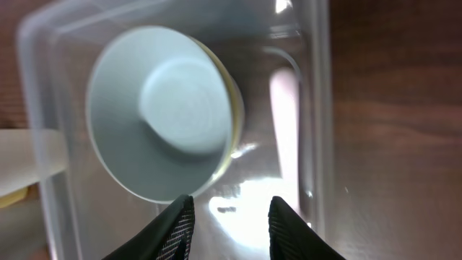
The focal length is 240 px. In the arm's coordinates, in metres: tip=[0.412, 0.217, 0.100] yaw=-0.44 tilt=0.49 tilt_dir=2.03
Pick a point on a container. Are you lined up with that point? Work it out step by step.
Container: at (97, 215)
Spot straight below the gripper: (279, 155)
Gap right in the picture: about -0.226 m
Gap up in the picture: about -0.102 m
Picture right, in the arm's axes = (cos(yaw), sin(yaw)) = (cos(-0.44), sin(-0.44)) = (0.905, -0.426)
Picture up, in the arm's axes = (-sin(yaw), cos(yaw)) = (0.426, 0.905)
Move = gap right * picture right + gap up * picture up = -0.226 * (0.905, -0.426) + (-0.102) * (0.426, 0.905) = (-0.248, 0.004) m
New position = tip + move = (0.412, 0.217) + (-0.248, 0.004) = (0.164, 0.221) m
Length of the move = sqrt((-0.248)^2 + 0.004^2) = 0.248 m
Lined up (within 0.02 m)? 0.248 >= 0.02, so no
